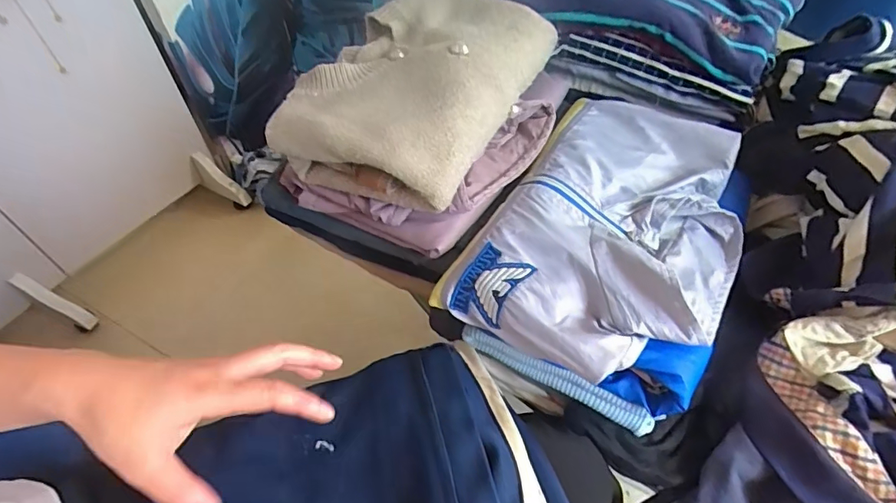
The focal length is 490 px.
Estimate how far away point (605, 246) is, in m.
0.405
